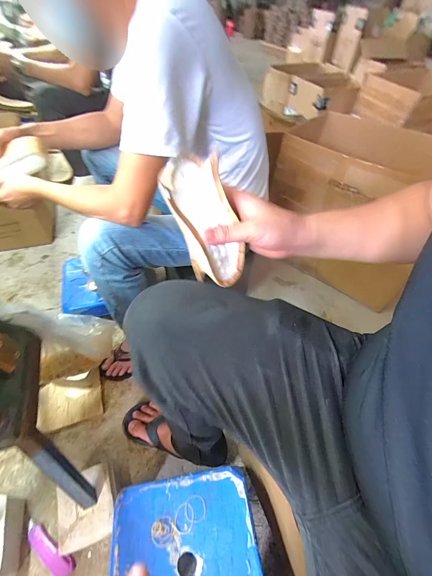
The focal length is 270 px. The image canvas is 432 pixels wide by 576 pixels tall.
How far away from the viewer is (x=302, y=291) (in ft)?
3.838

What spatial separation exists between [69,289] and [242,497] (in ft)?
2.594

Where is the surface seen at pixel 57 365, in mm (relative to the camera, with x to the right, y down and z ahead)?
(-379, 185, 639)

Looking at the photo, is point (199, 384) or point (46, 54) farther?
point (46, 54)

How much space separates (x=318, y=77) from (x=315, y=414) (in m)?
2.770

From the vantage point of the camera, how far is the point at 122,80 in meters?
0.598

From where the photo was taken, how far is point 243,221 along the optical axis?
1.151ft

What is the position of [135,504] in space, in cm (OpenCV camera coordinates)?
(-15.2, 40.9, 50.3)

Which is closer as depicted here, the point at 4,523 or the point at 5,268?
the point at 4,523

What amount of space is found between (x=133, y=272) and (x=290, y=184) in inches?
28.96

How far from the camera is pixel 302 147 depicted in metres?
0.922

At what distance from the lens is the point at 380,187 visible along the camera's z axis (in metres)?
0.896

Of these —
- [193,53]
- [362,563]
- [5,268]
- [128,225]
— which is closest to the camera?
[362,563]

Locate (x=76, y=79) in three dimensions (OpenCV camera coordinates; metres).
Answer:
(-0.545, -0.815, 1.042)

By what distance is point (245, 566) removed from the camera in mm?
459

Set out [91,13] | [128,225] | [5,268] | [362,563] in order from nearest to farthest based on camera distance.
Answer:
[362,563] → [128,225] → [91,13] → [5,268]

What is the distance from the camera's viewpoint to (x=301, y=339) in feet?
1.231

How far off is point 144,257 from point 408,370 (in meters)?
0.506

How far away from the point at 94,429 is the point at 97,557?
0.883 feet

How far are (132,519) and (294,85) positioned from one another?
281.0 cm

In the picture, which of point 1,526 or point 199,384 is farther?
point 1,526

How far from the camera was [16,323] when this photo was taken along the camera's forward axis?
51.6 cm

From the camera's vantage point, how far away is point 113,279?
573mm
